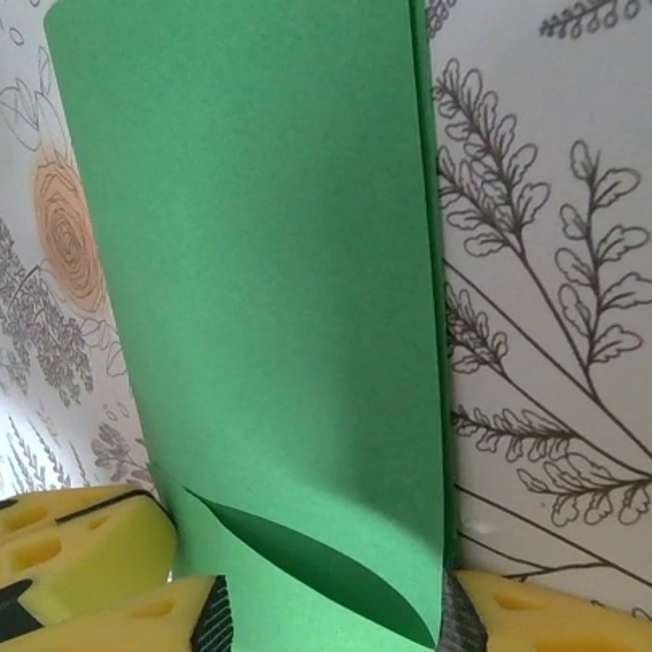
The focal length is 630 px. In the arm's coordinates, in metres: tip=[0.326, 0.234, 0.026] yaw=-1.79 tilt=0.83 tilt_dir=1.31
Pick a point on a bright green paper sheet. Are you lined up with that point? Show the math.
Bright green paper sheet: at (245, 116)
Spot straight below the gripper: (386, 564)
Gap right in the picture ≈ -0.027 m
Gap up in the picture ≈ 0.067 m
Picture right, in the arm's axes = (cos(yaw), sin(yaw)) = (cos(-1.79), sin(-1.79)) = (-0.217, -0.976)
Picture up, in the arm's axes = (-sin(yaw), cos(yaw)) = (0.976, -0.217)
Move = gap right × picture right + gap up × picture up = -0.027 × (-0.217, -0.976) + 0.067 × (0.976, -0.217) = (0.071, 0.012) m
Goal = tip + move = (0.326, 0.234) + (0.071, 0.012) = (0.397, 0.246) m
Distance to move = √(0.071² + 0.012²) = 0.072 m
Lined up (within 0.02 m)? 0.072 ≥ 0.02, so no
